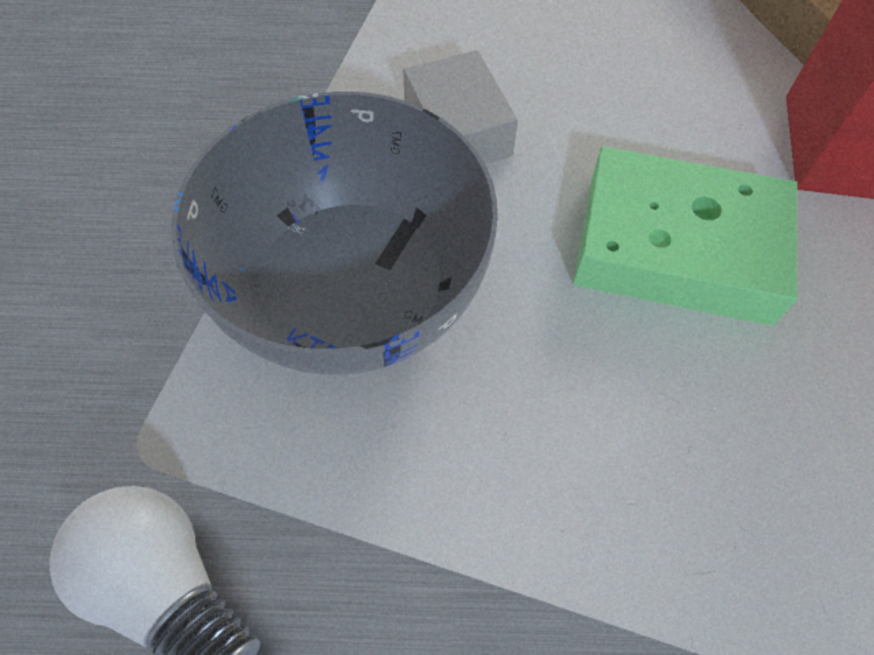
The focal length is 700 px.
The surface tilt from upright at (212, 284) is 23°.
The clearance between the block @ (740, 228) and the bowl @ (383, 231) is 43 millimeters.
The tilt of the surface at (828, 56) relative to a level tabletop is 90°.
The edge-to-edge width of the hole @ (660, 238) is 10 millimeters.
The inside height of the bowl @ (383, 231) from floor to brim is 48 millimeters.
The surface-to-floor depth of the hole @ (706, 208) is 11 millimeters.
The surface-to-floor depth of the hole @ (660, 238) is 4 millimeters.
